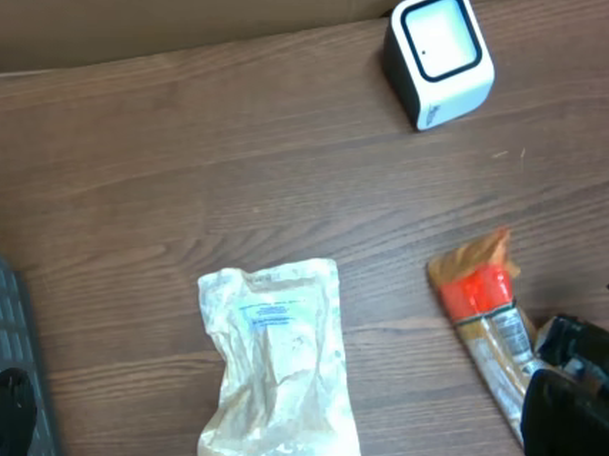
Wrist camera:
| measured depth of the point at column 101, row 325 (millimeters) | 490 |
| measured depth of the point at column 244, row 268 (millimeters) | 509 |
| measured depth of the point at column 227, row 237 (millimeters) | 519 |
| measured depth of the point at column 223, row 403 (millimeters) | 465 |
